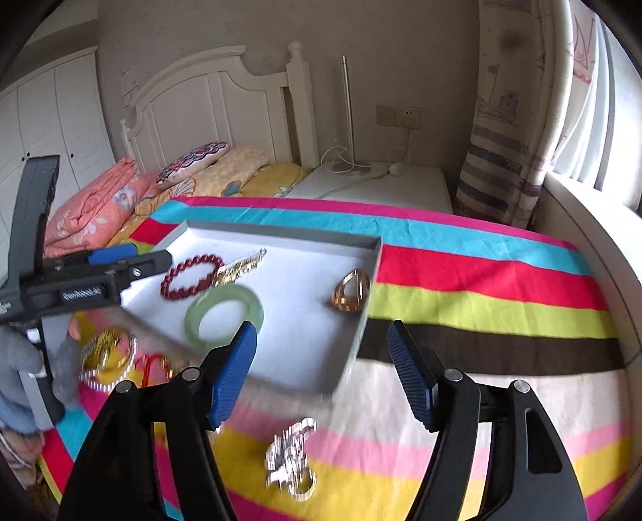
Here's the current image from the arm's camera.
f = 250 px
Query: Is the point at (192,261) nearer the camera than the point at (442,437), or is it the reverse? Answer in a sentence.
Result: The point at (442,437) is in front.
Query: Is the point at (498,255) nearer the camera than the point at (429,111), or is it the reverse? Answer in a sentence.
Result: The point at (498,255) is in front.
Query: Is the point at (280,151) nearer the camera than the point at (352,335), or is it the reverse? Answer in a sentence.
Result: The point at (352,335) is in front.
Query: Could you tell me how far apart the point at (429,111) and the point at (280,151) really are? Tell me briefly.
Result: Somewhere around 0.673 m.
